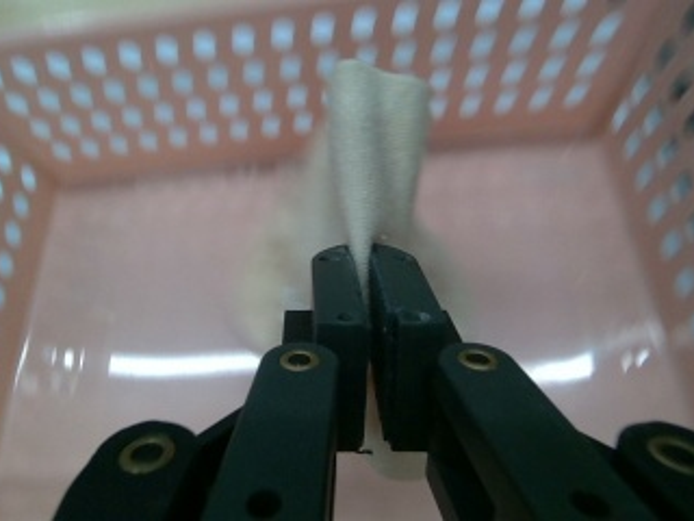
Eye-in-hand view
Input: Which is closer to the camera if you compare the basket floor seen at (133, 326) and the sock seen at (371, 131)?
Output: The sock.
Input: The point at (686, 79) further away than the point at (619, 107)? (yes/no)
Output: no
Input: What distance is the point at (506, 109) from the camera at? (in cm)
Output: The camera is 21.0 centimeters from the point at (506, 109).
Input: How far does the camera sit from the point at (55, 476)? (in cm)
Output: 18.1 centimeters from the camera.
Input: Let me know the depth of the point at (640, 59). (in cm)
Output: The camera is 18.3 centimeters from the point at (640, 59).
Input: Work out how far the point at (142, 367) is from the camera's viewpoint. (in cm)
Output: It's roughly 19.4 centimeters from the lens.
